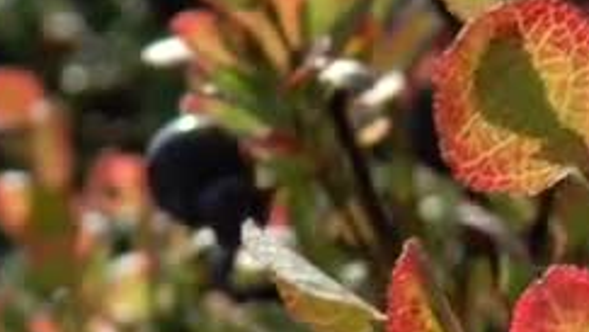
Which one is closer up, the spot at pixel x=551, y=136 or the spot at pixel x=313, y=219?
Answer:
the spot at pixel x=551, y=136
Where along the depth axis is the spot at pixel x=296, y=187, counting from the camera?
Answer:
~24.8 cm
distance camera the plant stem @ x=364, y=185
Answer:
~24.2 cm
